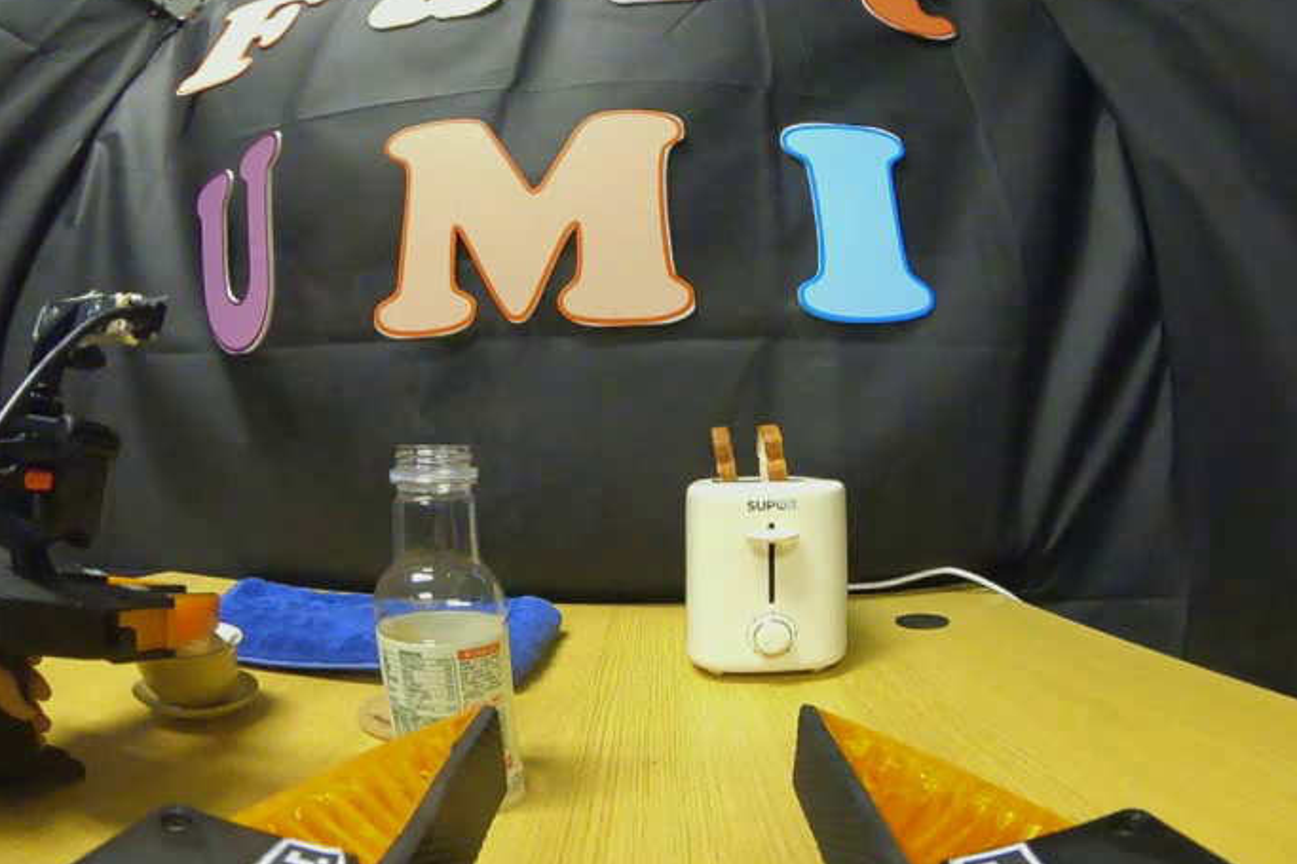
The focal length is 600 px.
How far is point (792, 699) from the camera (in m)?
0.40
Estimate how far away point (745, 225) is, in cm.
65.0
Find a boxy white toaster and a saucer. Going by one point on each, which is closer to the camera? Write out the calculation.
Boxy white toaster: pixel (768, 521), depth ≈ 43.6 cm
Saucer: pixel (245, 682), depth ≈ 32.5 cm
Depths: 32.5 < 43.6
Answer: saucer
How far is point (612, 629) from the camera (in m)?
0.61
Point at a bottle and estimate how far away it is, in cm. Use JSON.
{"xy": [439, 610], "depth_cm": 24.1}
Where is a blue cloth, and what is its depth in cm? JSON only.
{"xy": [304, 629], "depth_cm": 44.6}
